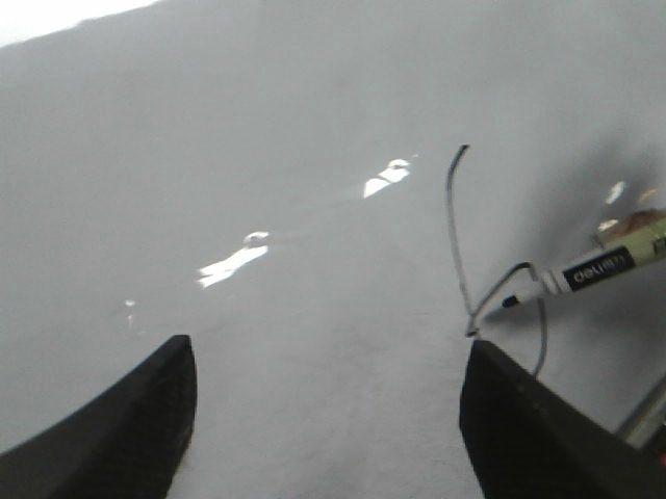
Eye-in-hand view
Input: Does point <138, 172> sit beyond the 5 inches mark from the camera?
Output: Yes
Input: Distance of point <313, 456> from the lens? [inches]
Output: Approx. 8.5 inches
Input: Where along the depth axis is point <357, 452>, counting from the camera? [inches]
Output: Approx. 8.9 inches
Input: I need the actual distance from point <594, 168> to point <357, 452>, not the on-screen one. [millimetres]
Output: Approx. 220 millimetres
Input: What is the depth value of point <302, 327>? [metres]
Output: Approx. 0.216 metres
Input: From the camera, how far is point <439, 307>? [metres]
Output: Approx. 0.253 metres
